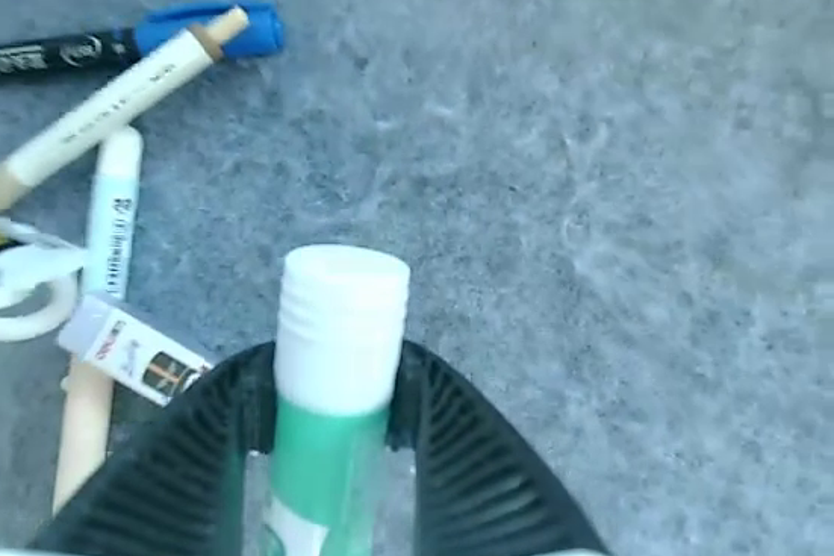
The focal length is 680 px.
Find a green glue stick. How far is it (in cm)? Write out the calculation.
Location: (338, 324)
Edge pixels: (275, 418), (385, 429)
Span in the image = √((385 − 275)² + (429 − 418)²) = 111 px
True span ≈ 1.9 cm
Depth = focal length × true span / span in the image = 680 × 1.9 / 111 = 11.6 cm
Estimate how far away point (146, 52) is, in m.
0.188
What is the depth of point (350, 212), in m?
0.194
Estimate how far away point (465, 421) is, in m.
0.106
